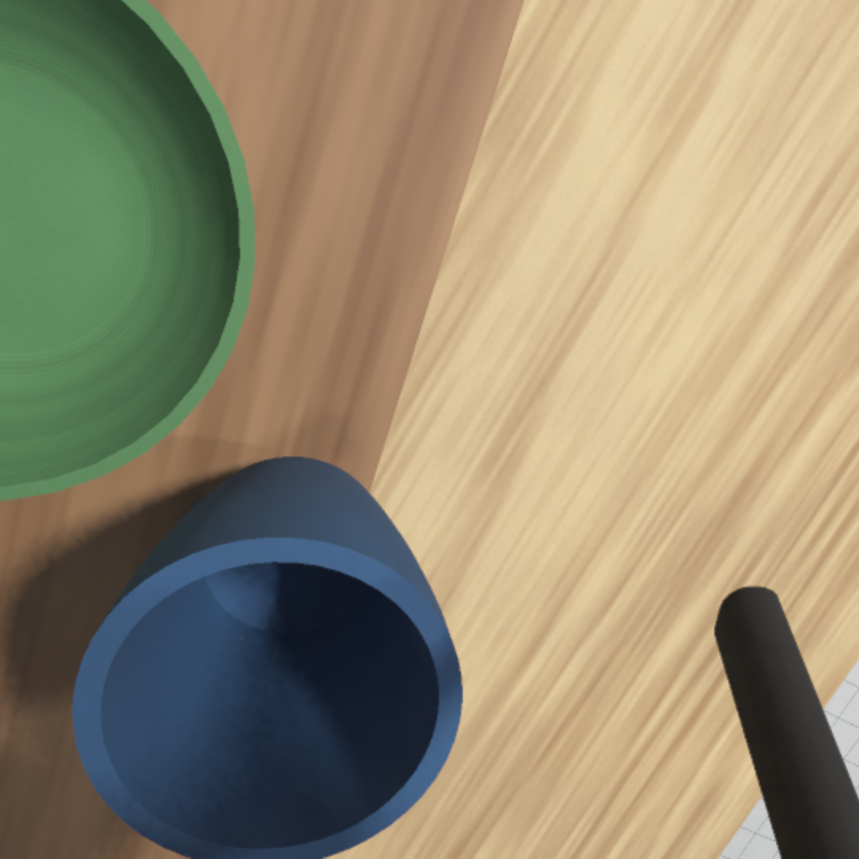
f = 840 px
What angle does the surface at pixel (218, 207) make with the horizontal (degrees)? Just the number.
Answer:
57
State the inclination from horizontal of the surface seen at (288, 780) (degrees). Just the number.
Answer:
86
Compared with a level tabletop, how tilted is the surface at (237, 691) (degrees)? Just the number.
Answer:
82
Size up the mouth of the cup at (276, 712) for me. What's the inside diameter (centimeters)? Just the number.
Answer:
5.8
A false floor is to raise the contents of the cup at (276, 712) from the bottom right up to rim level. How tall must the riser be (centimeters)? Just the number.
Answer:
6.5
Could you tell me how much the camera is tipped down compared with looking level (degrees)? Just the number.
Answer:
73
